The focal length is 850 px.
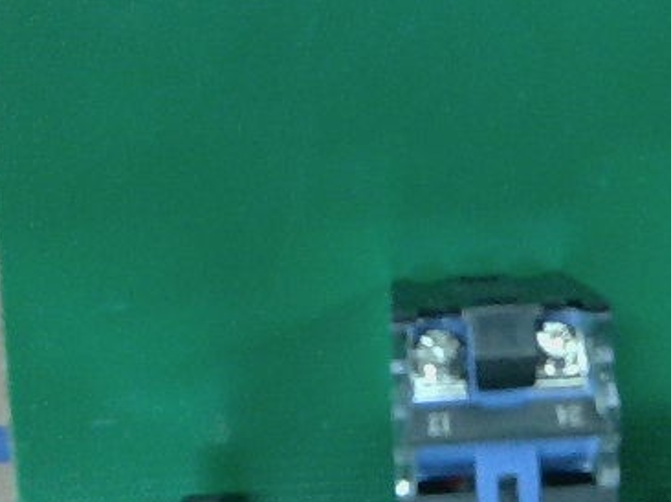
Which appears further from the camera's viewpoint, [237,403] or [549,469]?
[237,403]

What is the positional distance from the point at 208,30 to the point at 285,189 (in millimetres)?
27

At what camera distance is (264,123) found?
13.3 cm

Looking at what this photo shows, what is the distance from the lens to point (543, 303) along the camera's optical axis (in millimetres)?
123

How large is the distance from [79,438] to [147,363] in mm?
17

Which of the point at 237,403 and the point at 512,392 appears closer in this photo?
the point at 512,392

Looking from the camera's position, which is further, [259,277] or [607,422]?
[259,277]

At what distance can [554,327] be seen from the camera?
121 mm

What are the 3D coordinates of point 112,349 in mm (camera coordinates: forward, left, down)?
(142, 35, 16)

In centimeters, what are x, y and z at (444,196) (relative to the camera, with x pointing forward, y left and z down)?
(13.4, -1.7, -0.9)

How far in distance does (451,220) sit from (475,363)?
0.025m

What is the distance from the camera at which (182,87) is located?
0.433 feet

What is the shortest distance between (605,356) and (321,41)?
0.063 m

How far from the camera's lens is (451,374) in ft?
0.401

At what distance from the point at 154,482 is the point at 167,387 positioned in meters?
0.017

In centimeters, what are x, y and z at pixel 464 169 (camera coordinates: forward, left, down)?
(13.2, -2.0, -1.3)

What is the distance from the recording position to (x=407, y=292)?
134 mm

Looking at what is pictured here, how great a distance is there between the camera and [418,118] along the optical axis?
131mm

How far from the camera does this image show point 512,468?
0.119 m

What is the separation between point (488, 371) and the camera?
121 mm
